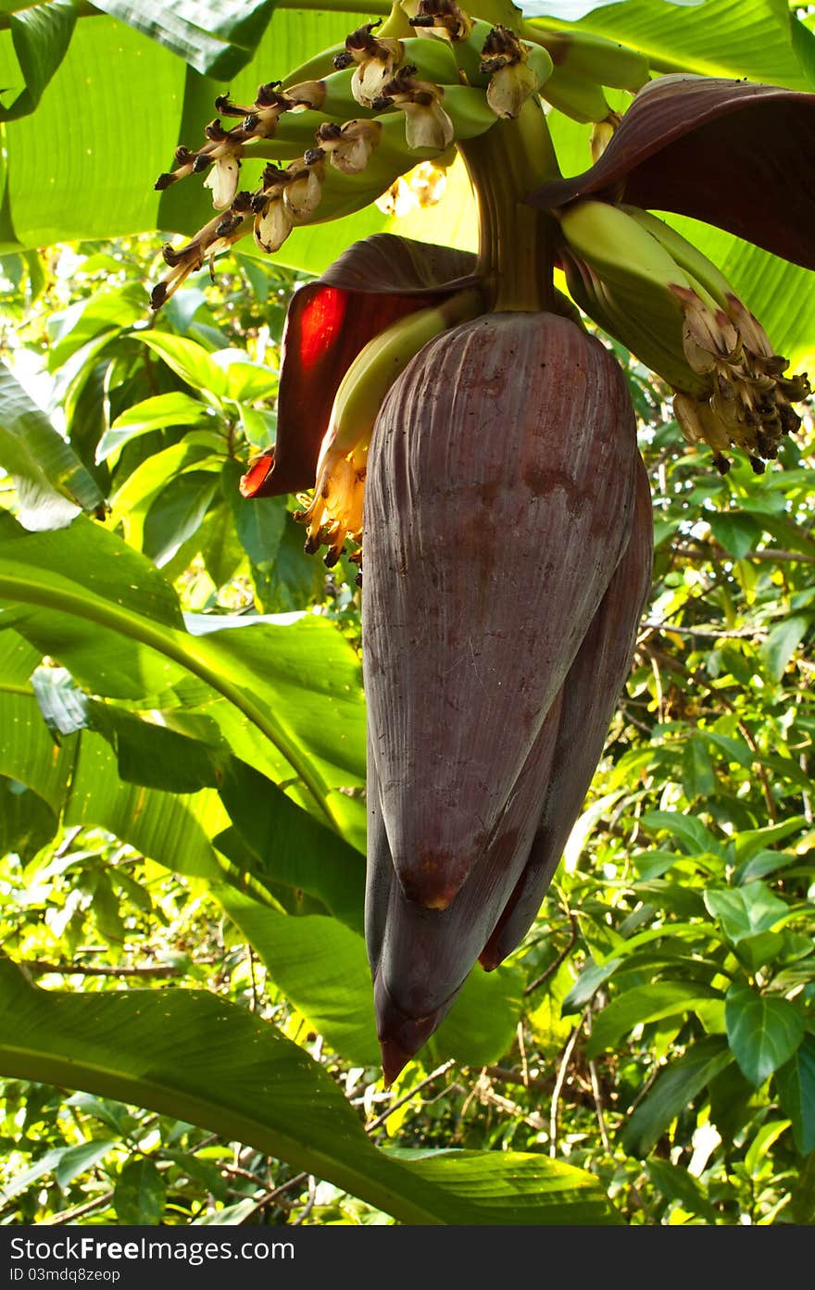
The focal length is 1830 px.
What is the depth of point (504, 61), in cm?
48.9
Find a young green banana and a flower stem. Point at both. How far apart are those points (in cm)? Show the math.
Young green banana: pixel (362, 417), depth ~ 51.3 cm
Flower stem: pixel (508, 210), depth ~ 52.0 cm
Gap in the image plane ~ 7.3 cm
Depth gap = 52.0 - 51.3 = 0.7 cm
Total distance = sqrt(gap in the image plane**2 + depth gap**2) = sqrt(7.3**2 + 0.7**2) = 7.3 cm
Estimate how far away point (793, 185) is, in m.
0.483
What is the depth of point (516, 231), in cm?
51.7
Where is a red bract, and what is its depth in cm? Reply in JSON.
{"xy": [339, 340], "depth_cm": 53.8}
